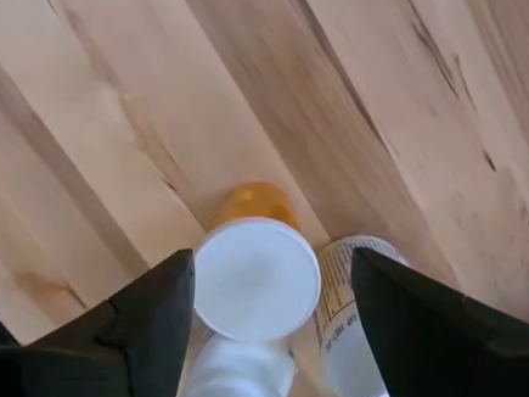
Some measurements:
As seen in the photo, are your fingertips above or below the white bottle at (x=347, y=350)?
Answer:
Above
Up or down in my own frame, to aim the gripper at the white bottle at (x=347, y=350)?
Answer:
down
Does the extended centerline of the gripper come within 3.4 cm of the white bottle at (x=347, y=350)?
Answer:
No
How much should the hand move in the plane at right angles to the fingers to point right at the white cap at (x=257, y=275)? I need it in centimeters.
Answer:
left: 0.6, down: 1.2
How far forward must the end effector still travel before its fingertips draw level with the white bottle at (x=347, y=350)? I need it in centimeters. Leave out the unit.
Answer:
1.6
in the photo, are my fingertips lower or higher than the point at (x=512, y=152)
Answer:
Lower
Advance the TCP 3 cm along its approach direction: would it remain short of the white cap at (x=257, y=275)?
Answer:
No
